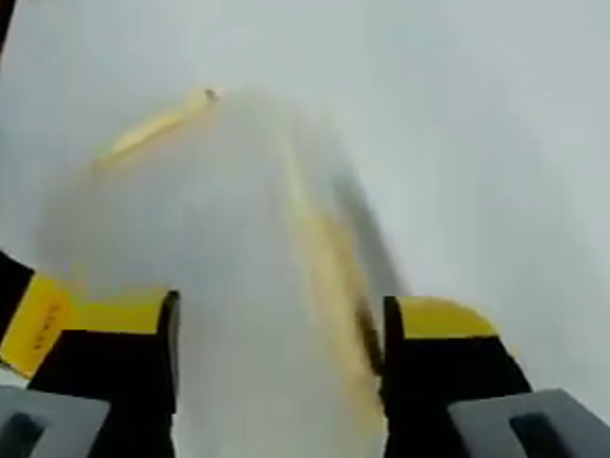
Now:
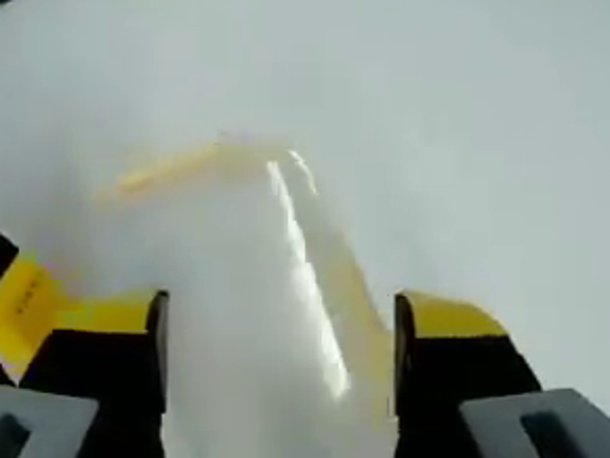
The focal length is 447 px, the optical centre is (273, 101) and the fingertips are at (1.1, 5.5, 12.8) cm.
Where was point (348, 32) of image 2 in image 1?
out of view
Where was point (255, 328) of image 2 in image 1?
[264, 298]
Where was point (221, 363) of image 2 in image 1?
[230, 337]
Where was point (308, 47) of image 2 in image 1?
out of view
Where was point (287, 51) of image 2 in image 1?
out of view
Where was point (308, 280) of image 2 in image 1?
[316, 238]
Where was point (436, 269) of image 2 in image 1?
[463, 209]
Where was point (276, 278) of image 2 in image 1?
[283, 238]
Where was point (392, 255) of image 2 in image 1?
[409, 201]
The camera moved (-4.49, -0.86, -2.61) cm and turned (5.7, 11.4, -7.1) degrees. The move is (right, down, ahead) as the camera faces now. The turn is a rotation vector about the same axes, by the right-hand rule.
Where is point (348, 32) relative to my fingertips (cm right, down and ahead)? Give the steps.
Same point in image 1: out of view, so can't triangulate
Depth ≈ 31.0 cm
Right of the camera ≈ 5.3 cm
Down from the camera ≈ -4.9 cm
Offset = (right, down, depth) - fingertips = (5.3, -4.9, 31.0) - (1.1, 5.5, 12.8) = (4.2, -10.4, 18.2) cm
If I closed now, would that point be between the fingertips? no
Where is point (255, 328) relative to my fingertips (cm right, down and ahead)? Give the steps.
Same point in image 1: (264, 298)
Lens distortion: noticeable, but triangulation still works here
With the camera's turn undone = (264, 298) rotated by (-5.7, -11.4, 7.1) degrees = (141, 352)
Disparity in x = 141 - 255 = -114 px
Pixels from centre = 141 - 273 = -132 px
Depth = (focal length × move right - pixels from centre × move ahead) / disparity = (447 × (-4.49) - (-132) × (-2.61)) / (-114) = (-2007.03 - 344.52) / (-114) = -2351.55 / (-114) = 20.6 cm
Right of the camera ≈ -0.9 cm
Down from the camera ≈ 11.5 cm
Offset = (right, down, depth) - fingertips = (-0.9, 11.5, 20.6) - (1.1, 5.5, 12.8) = (-2.0, 6.0, 7.8) cm
If I closed now, would that point be between the fingertips? no
